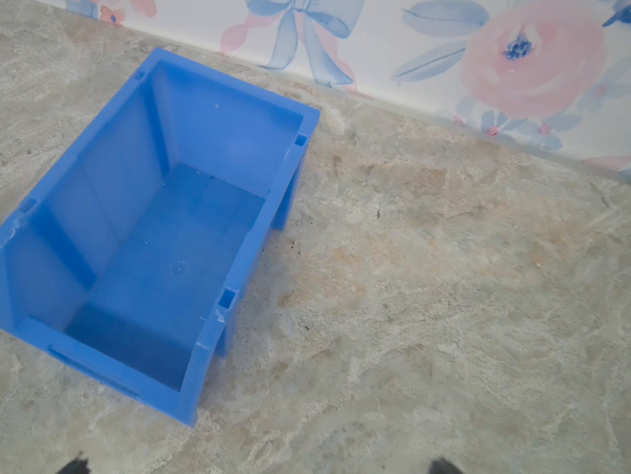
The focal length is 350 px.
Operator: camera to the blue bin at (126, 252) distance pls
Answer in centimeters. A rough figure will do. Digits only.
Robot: 34
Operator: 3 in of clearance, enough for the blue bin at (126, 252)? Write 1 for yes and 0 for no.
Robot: 0
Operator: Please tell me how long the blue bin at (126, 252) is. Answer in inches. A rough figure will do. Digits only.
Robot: 10
